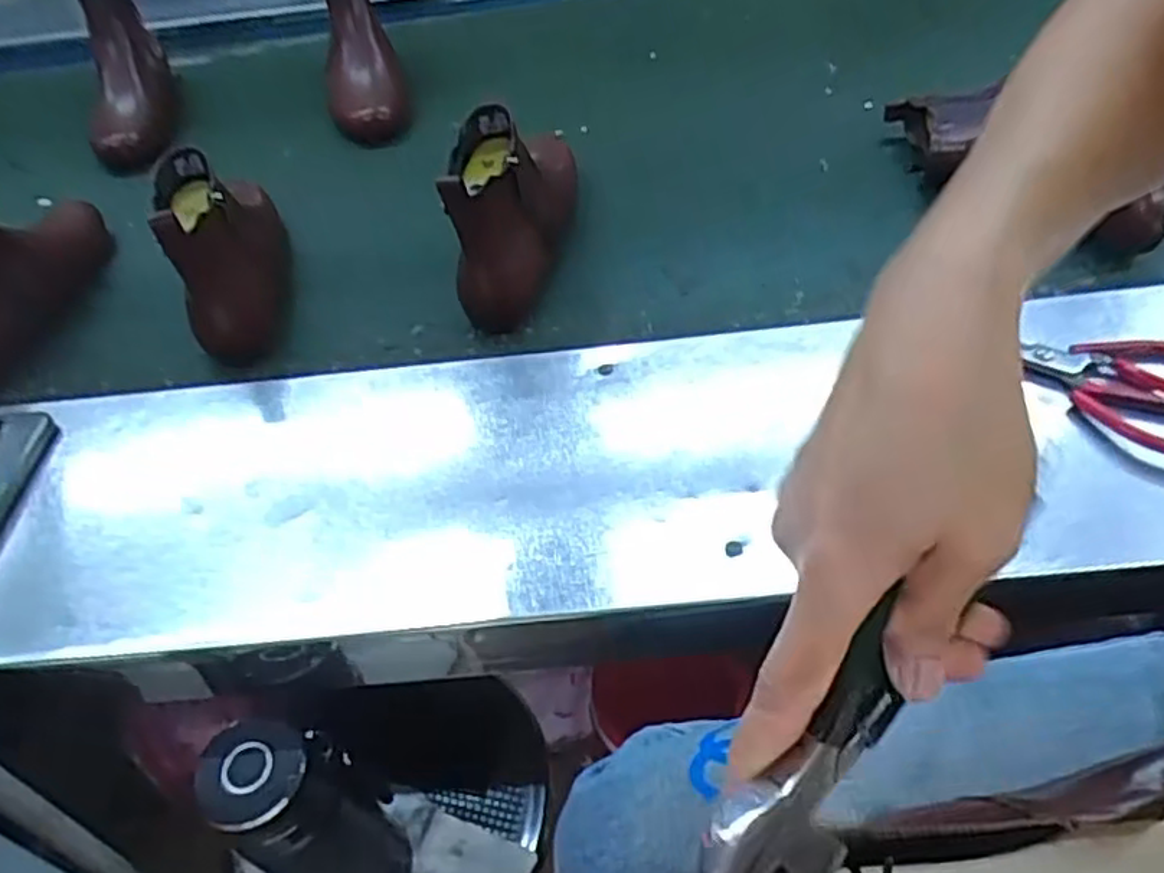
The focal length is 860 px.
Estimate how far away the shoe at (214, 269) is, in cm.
73.9
